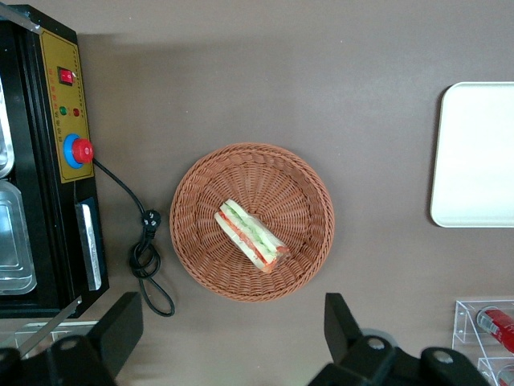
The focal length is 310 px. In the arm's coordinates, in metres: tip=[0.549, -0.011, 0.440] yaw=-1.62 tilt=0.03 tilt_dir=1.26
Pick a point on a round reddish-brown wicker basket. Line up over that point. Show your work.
Round reddish-brown wicker basket: pixel (297, 184)
Going straight down, the gripper lands at: (258, 189)
Gap right in the image ≈ 0.073 m
Gap up in the image ≈ 0.010 m
Image right, in the arm's axes = (cos(yaw), sin(yaw)) = (cos(-1.62), sin(-1.62)) = (-0.049, -0.999)
Image up, in the arm's axes = (-sin(yaw), cos(yaw)) = (0.999, -0.049)
Move = gap right × image right + gap up × image up = 0.073 × (-0.049, -0.999) + 0.010 × (0.999, -0.049) = (0.006, -0.073) m
Target = tip + move = (0.549, -0.011) + (0.006, -0.073) = (0.555, -0.084) m
Length of the move = √(0.006² + (-0.073)²) = 0.073 m
Lined up to begin with (within 0.02 m)? 0.073 ≥ 0.02, so no
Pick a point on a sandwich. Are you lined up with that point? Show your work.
Sandwich: pixel (250, 235)
Going straight down, the gripper lands at: (258, 189)
Gap right in the image ≈ -0.012 m
Gap up in the image ≈ -0.066 m
Image right, in the arm's axes = (cos(yaw), sin(yaw)) = (cos(-1.62), sin(-1.62)) = (-0.049, -0.999)
Image up, in the arm's axes = (-sin(yaw), cos(yaw)) = (0.999, -0.049)
Move = gap right × image right + gap up × image up = -0.012 × (-0.049, -0.999) + (-0.066) × (0.999, -0.049) = (-0.065, 0.015) m
Target = tip + move = (0.549, -0.011) + (-0.065, 0.015) = (0.484, 0.004) m
Length of the move = √((-0.065)² + 0.015²) = 0.067 m
Lined up (within 0.02 m)? 0.067 ≥ 0.02, so no
